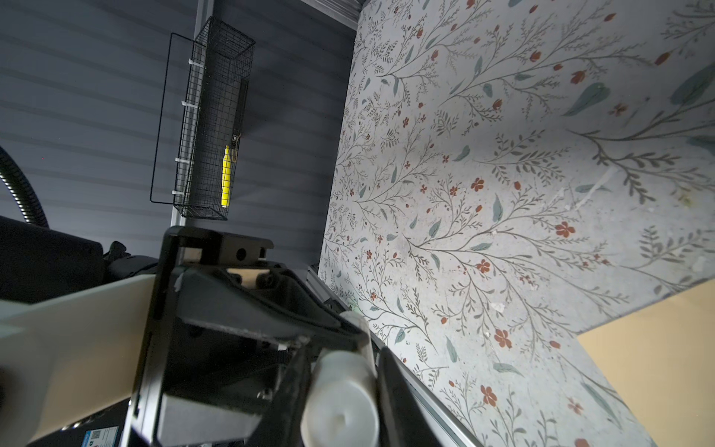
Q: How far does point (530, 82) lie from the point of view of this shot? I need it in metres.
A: Around 0.276 metres.
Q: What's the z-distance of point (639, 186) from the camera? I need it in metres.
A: Around 0.196 metres.
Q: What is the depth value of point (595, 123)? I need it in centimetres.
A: Around 22.4 centimetres.
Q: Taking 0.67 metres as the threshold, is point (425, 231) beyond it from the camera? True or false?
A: False.
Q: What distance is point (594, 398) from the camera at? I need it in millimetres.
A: Around 204 millimetres.
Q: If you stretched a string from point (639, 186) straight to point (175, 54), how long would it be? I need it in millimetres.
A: Around 803 millimetres.
